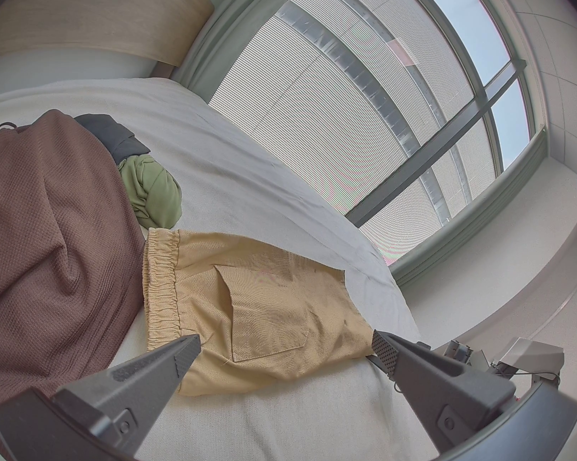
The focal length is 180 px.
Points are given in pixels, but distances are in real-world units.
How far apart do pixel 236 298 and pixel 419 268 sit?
213.0 centimetres

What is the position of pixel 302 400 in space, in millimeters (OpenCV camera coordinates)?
(21, 228, 187)

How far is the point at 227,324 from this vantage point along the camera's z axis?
16.5cm

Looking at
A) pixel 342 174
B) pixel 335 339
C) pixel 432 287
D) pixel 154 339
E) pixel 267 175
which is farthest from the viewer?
pixel 432 287

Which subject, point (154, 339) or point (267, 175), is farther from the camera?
point (267, 175)

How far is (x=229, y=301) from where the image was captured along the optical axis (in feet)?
0.609

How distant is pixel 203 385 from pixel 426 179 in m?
1.767

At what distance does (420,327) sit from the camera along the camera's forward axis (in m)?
1.478

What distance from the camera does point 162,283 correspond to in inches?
5.72

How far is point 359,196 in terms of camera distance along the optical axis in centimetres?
144.8

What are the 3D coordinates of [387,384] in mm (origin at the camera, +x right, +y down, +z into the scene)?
(248, 372, 327)

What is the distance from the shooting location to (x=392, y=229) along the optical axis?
154.0 cm

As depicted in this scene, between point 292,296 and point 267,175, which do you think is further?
point 267,175

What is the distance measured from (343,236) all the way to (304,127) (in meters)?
0.736

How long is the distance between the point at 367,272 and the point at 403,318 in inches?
13.45

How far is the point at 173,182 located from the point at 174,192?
0.028 m

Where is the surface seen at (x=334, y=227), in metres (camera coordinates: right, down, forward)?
(0.219, -0.014, 0.873)

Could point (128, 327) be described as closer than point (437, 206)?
Yes

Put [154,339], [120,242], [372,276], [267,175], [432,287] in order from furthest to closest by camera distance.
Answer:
[432,287] → [372,276] → [267,175] → [120,242] → [154,339]

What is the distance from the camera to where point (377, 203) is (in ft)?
4.470

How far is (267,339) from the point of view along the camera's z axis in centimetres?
18.7

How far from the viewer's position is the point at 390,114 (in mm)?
1050

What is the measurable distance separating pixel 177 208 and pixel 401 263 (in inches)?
78.94
